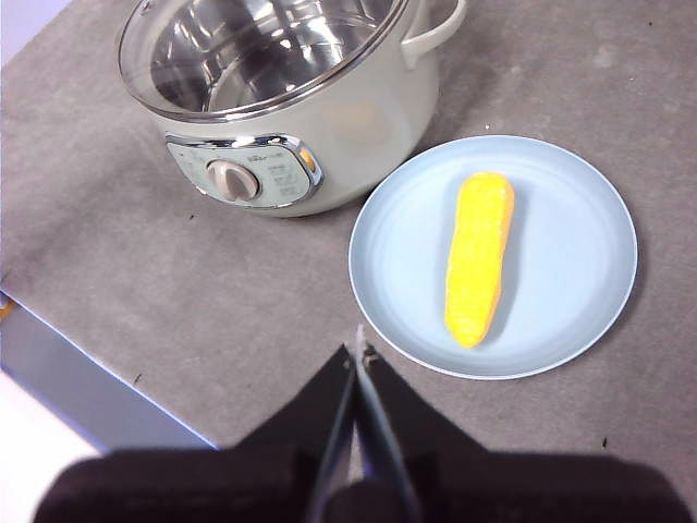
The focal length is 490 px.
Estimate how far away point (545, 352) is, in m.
0.325
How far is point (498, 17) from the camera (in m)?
0.498
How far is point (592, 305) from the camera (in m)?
0.333
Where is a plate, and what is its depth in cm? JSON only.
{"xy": [577, 208], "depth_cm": 36.9}
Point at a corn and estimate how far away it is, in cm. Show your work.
Pixel: (479, 260)
Edge pixels: (464, 348), (489, 172)
Size in pixels = √((489 - 464)² + (348 - 172)²) = 178 px
Real size ≈ 13.1 cm
Depth = focal length × real size / size in pixels = 490 × 13.1 / 178 = 36.1 cm
